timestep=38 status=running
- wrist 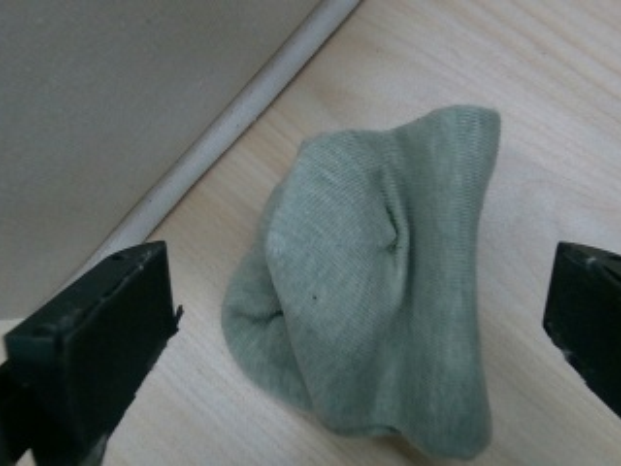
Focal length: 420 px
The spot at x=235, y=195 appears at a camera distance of 14.4 centimeters.
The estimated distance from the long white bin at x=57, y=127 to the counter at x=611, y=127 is 15.8 centimeters.
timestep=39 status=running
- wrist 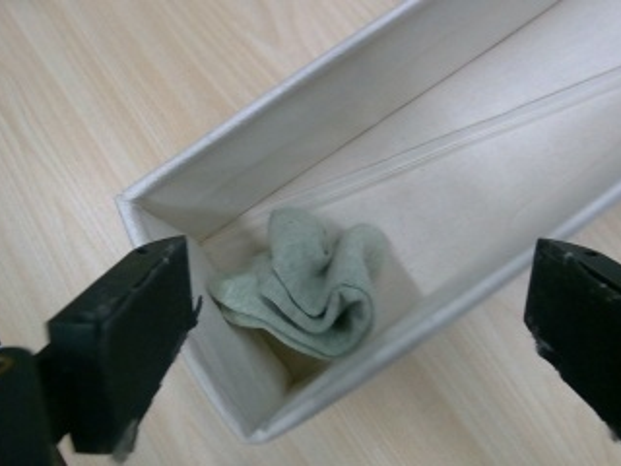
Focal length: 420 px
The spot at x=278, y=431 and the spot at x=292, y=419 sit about 0.5 centimeters from each other.
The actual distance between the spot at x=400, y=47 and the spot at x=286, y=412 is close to 15.6 centimeters.
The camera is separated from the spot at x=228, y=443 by 23.1 centimeters.
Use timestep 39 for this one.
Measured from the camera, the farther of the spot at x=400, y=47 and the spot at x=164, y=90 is the spot at x=164, y=90.
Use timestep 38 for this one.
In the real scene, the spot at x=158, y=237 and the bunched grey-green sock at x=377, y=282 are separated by 8.2 centimeters, point to point.
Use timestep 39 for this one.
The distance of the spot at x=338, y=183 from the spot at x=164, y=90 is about 13.0 centimeters.
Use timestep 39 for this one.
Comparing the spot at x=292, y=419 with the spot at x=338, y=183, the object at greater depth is the spot at x=338, y=183.
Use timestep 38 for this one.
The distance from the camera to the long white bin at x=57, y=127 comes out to 8.9 centimeters.
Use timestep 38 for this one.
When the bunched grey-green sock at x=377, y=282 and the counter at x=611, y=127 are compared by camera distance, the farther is the counter.
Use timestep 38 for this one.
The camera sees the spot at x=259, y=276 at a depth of 12.1 centimeters.
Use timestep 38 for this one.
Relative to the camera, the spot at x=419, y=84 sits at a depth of 14.3 centimeters.
